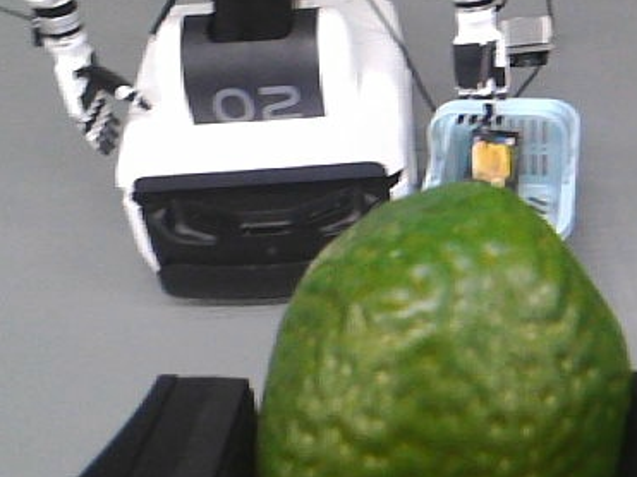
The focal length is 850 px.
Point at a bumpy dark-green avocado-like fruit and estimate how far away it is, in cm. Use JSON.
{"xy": [442, 417], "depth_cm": 9.9}
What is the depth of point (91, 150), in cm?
177.5
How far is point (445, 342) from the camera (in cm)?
10.0
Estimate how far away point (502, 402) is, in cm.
10.1
